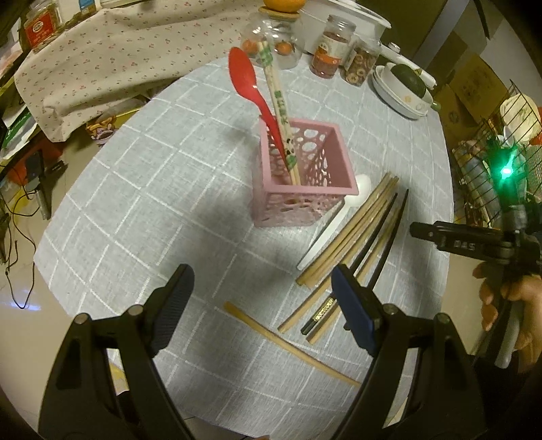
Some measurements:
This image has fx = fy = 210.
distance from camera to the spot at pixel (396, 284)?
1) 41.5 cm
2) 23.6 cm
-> 2
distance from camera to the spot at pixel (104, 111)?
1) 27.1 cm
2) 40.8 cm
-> 2
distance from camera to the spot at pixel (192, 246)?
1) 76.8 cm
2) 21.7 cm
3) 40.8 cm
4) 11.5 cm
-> 2
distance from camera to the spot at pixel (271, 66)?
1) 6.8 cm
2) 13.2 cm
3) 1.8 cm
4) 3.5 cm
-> 2
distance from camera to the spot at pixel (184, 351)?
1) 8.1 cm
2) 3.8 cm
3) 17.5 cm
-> 3
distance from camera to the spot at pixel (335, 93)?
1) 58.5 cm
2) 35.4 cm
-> 2
